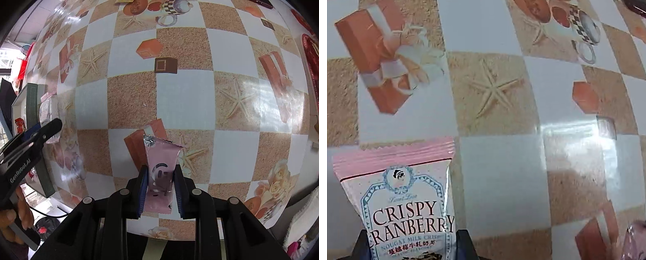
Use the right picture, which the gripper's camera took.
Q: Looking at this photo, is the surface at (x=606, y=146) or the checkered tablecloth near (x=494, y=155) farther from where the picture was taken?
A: the surface at (x=606, y=146)
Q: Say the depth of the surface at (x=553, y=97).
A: 19.2 cm
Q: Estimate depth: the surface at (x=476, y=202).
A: 15.1 cm
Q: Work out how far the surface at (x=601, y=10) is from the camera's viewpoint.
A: 26.4 cm
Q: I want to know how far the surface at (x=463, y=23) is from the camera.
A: 18.5 cm
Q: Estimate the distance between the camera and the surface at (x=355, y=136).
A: 13.7 cm
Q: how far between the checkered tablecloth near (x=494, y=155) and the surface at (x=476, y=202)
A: 3.1 cm
